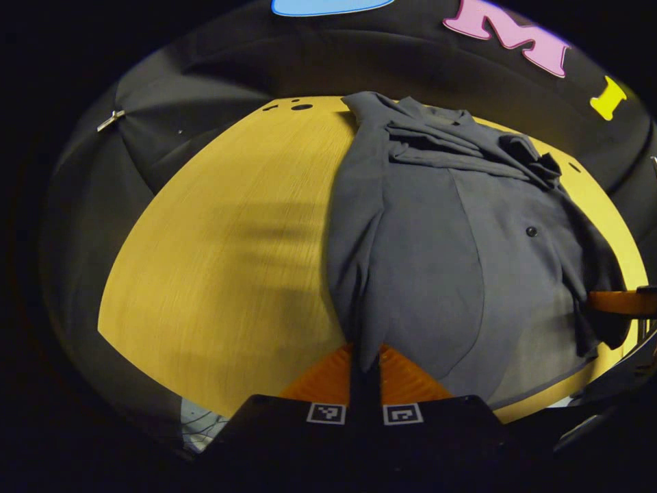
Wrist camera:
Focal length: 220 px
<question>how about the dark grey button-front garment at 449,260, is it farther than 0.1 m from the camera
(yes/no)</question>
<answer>yes</answer>
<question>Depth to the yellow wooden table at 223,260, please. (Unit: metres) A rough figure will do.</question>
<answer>0.19 m</answer>
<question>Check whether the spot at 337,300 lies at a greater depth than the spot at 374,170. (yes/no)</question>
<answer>no</answer>
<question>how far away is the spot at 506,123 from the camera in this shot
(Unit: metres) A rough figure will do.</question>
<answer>0.40 m</answer>
